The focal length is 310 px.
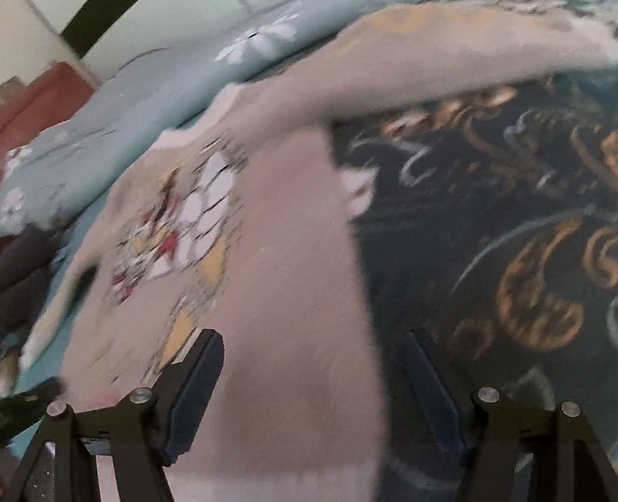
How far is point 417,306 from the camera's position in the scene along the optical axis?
121 mm

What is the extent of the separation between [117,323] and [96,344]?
40 mm

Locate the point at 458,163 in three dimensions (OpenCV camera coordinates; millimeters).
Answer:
(81, -48, 150)

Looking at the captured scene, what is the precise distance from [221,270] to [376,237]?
0.091 m

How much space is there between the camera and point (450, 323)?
0.110m

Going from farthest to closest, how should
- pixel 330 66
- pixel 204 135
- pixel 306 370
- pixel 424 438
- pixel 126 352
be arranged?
pixel 204 135 → pixel 330 66 → pixel 126 352 → pixel 306 370 → pixel 424 438

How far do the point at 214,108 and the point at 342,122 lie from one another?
0.212 meters

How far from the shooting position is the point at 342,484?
0.090m

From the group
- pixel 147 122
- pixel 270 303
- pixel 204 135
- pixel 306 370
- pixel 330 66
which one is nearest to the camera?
pixel 306 370

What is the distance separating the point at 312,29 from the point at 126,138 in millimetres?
451

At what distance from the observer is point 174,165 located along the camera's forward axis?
0.320 meters

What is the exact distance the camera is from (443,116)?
177 millimetres

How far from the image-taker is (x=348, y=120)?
0.222 metres

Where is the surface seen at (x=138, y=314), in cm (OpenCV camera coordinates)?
(-13.0, 4.8, 20.6)

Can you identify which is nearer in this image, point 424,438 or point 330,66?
point 424,438

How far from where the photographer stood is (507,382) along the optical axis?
0.284 feet

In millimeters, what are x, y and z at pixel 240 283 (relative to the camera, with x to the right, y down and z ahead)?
(-37, 18, 165)

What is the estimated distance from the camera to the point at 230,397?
0.130 m

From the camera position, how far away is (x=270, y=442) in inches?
4.32

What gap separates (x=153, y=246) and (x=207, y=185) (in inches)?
2.88

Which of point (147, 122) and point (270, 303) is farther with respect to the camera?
point (147, 122)

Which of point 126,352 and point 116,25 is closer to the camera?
point 126,352
